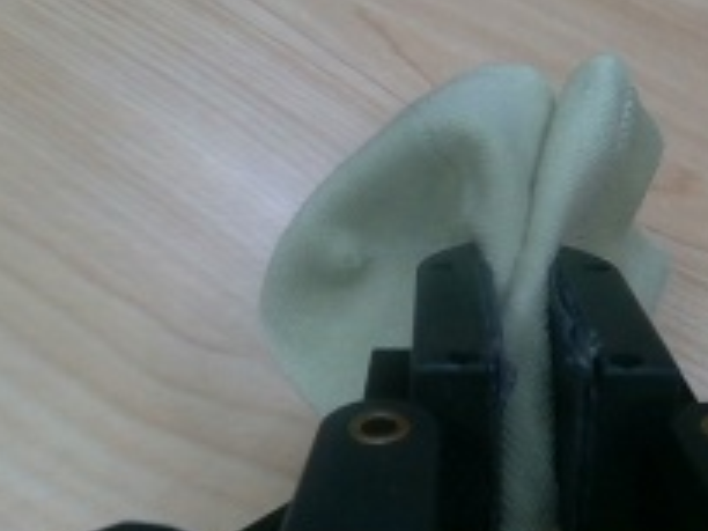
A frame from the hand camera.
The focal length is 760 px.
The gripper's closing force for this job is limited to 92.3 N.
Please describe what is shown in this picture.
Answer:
A black two-jawed gripper holds a pinched, pale green piece of fabric in front of a light wood-grain surface.
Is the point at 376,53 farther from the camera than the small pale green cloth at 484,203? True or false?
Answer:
true
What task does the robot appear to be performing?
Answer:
Gripping and moving fabric
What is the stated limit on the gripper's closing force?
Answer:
92.3 N
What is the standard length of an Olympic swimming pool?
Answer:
An Olympic swimming pool is 50 metres long.
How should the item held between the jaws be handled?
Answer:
It should be held firmly but gently so that it neither slips nor becomes damaged.
